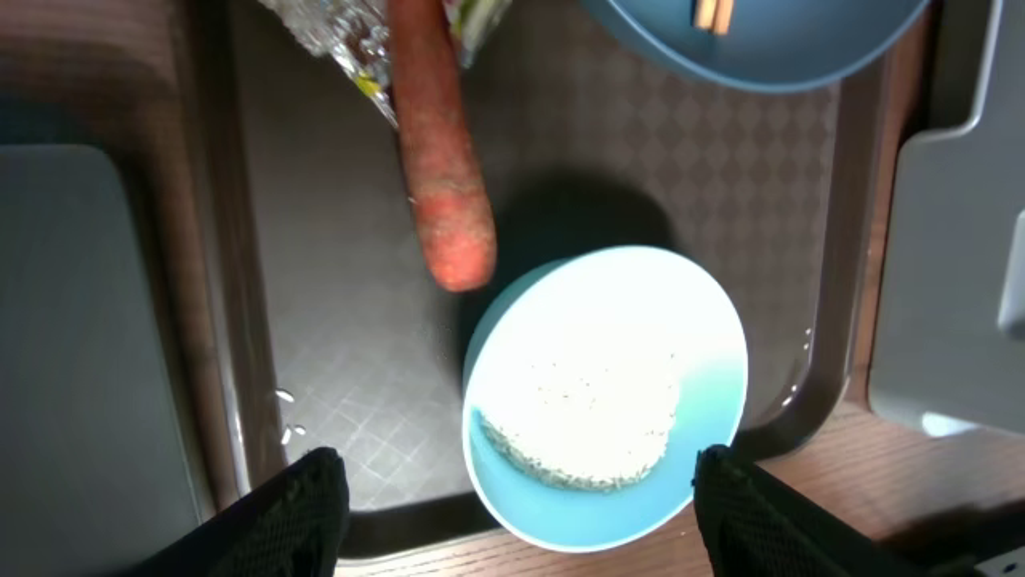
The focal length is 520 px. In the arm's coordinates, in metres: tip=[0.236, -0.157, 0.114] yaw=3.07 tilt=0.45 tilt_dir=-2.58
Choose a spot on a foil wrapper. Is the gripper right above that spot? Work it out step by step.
Foil wrapper: at (340, 26)
Where the gripper would land: (403, 319)
Error right in the image ≈ -0.018 m
Error up in the image ≈ 0.103 m
Image right, in the arm's axes = (cos(yaw), sin(yaw)) = (cos(3.07), sin(3.07)) = (-0.997, 0.072)
Image up, in the arm's axes = (-sin(yaw), cos(yaw)) = (-0.072, -0.997)
Move = error right × image right + error up × image up = -0.018 × (-0.997, 0.072) + 0.103 × (-0.072, -0.997) = (0.011, -0.104) m
New position = tip + move = (0.236, -0.157) + (0.011, -0.104) = (0.247, -0.261) m
Length of the move = √(0.011² + (-0.104)²) = 0.105 m
Lined up (within 0.02 m)? 0.105 ≥ 0.02, so no
